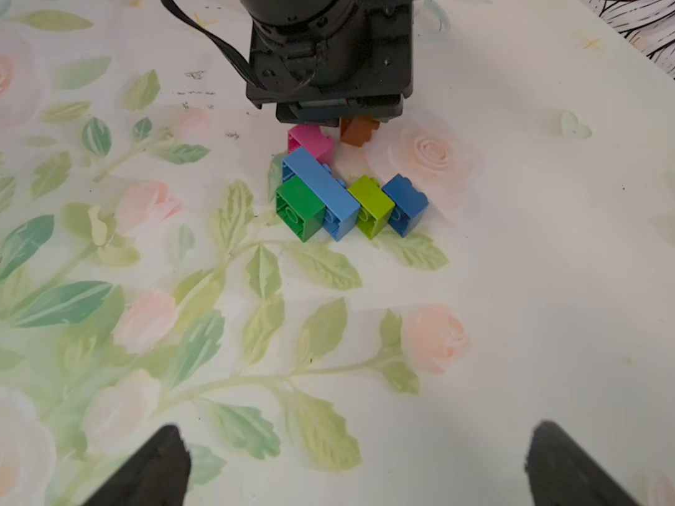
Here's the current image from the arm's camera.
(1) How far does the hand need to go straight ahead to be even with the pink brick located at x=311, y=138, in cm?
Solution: 25.1 centimetres more.
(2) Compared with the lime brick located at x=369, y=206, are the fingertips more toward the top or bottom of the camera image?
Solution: The fingertips are nearer the bottom of the camera image than the lime brick located at x=369, y=206.
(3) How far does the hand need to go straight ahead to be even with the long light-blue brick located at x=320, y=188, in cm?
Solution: 21.1 centimetres more.
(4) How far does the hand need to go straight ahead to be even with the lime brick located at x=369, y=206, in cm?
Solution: 21.0 centimetres more.
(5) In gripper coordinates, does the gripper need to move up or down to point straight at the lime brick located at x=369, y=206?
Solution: To aim directly at the lime brick located at x=369, y=206, the end effector must shift, in its own frame, down.
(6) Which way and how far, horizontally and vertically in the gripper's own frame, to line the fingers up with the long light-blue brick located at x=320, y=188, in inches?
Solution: It's 1.2 inches left and 1.6 inches down in the gripper's frame.
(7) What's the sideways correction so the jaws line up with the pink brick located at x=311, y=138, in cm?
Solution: 3.9 centimetres left or so.
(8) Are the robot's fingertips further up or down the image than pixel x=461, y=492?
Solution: In the image, the robot's fingertips appear further up.
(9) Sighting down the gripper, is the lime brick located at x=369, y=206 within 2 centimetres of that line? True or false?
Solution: False
